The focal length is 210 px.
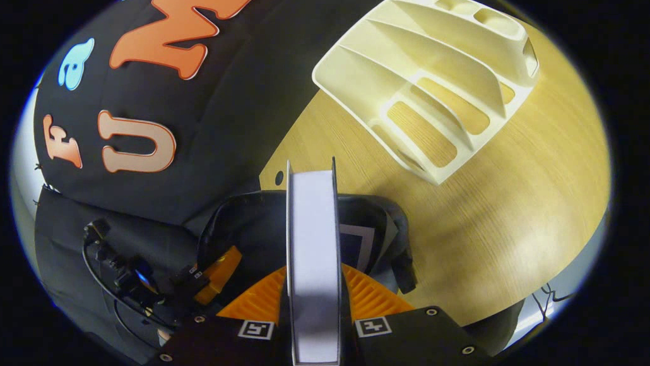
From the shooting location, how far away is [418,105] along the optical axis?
33.0 centimetres

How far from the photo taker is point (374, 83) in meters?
0.330

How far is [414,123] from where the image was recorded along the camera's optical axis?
13.23 inches

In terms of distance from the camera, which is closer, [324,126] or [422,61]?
[422,61]

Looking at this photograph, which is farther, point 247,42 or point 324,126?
point 324,126

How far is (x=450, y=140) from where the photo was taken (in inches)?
10.99

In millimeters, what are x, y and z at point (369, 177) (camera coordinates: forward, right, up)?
(412, 93, 13)

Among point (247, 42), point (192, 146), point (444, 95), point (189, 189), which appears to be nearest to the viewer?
point (444, 95)

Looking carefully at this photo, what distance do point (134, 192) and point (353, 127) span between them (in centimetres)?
84.2

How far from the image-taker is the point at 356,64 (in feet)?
0.947

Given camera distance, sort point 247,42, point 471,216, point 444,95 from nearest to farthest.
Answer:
point 471,216, point 444,95, point 247,42

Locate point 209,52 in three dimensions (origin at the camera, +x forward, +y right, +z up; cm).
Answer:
(34.3, -28.3, 38.5)

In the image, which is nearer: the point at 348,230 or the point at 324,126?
the point at 348,230

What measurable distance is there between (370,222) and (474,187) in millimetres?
191

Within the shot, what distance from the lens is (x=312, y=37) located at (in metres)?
0.426

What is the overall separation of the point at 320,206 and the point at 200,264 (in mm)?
230

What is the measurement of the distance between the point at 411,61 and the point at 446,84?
0.083m

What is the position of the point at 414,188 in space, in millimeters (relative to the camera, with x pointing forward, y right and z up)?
(328, 158, -11)

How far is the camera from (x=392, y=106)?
0.371m

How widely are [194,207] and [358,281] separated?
87.6 centimetres

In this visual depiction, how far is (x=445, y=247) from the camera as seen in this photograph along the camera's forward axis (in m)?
0.260

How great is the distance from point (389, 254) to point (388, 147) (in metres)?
0.195

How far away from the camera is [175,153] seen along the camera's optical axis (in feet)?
1.761
